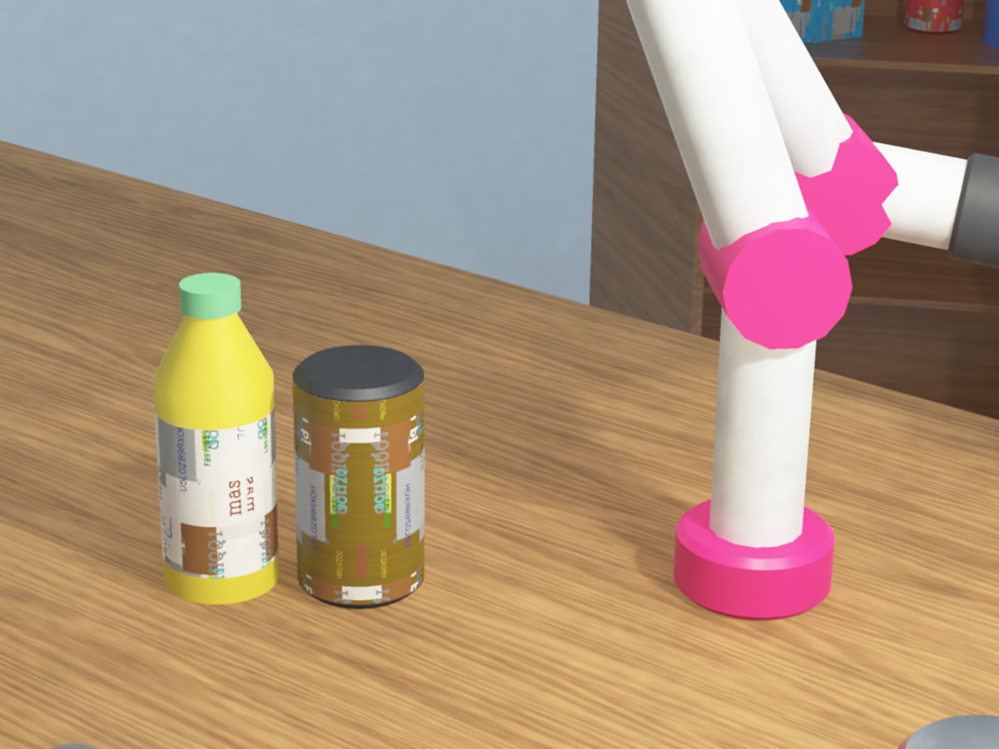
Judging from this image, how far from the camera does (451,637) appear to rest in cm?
109.7

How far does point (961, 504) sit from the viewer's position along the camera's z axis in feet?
4.078

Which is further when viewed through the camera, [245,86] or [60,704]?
[245,86]

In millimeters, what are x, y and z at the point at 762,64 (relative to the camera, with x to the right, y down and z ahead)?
(129, -152, 1077)

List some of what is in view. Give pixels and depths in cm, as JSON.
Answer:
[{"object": "bottle", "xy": [216, 451], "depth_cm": 109.2}]

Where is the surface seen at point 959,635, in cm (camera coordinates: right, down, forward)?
(23.1, 13.1, 110.6)

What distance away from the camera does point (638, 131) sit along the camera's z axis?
2611 millimetres

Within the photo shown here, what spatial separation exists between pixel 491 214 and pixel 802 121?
2942 mm

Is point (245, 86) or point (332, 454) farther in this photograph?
point (245, 86)

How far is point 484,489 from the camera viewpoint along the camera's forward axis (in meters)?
1.253

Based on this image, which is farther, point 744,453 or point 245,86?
point 245,86

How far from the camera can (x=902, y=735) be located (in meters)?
1.019

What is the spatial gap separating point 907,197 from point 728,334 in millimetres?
138

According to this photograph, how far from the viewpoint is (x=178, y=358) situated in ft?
3.568

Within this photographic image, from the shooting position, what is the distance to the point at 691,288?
99.09 inches

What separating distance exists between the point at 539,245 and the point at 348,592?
280.0cm

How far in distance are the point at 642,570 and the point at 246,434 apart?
226mm

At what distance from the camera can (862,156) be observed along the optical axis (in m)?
1.138
